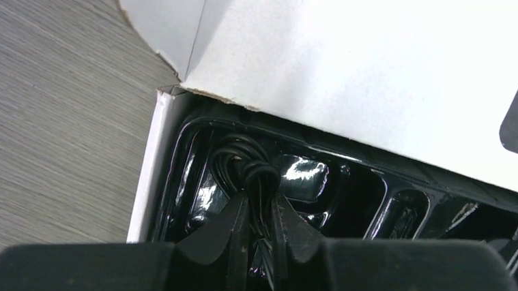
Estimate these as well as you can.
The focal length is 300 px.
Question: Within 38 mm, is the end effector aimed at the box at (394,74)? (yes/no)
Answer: no

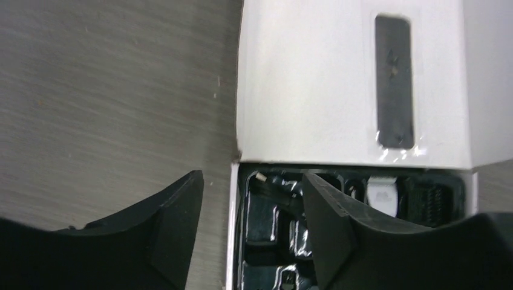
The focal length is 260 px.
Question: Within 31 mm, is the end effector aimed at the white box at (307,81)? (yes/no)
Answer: no

